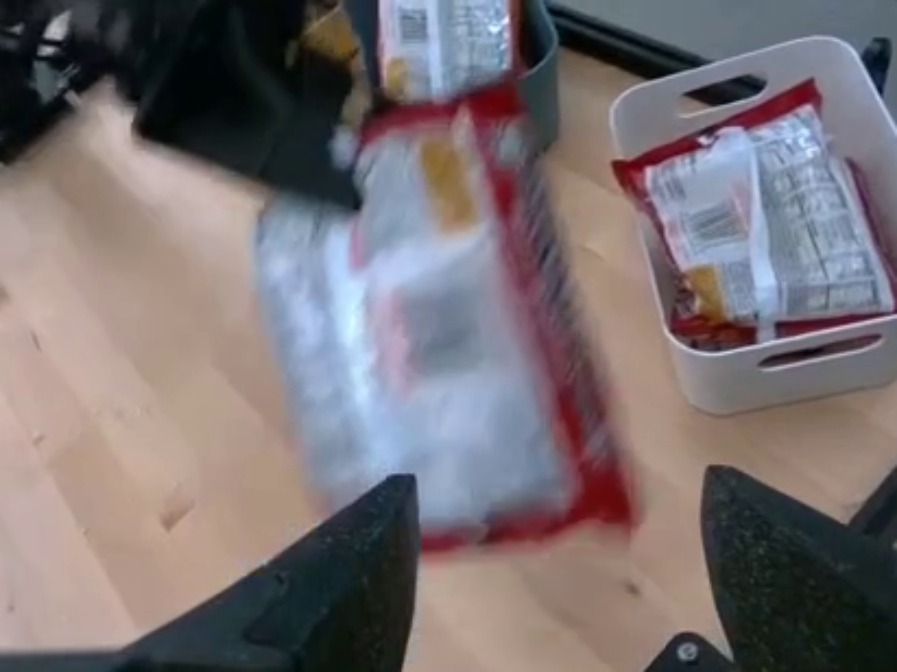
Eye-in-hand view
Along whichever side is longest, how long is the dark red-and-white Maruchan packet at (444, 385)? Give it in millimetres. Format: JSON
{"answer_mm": 136}
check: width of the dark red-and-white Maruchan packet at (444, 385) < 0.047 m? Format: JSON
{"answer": false}
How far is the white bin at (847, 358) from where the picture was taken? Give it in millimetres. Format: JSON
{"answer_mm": 350}
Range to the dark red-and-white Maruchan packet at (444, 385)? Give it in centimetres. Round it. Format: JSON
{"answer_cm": 21}
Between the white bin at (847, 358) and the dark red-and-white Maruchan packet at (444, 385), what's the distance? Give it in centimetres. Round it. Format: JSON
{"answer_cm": 24}
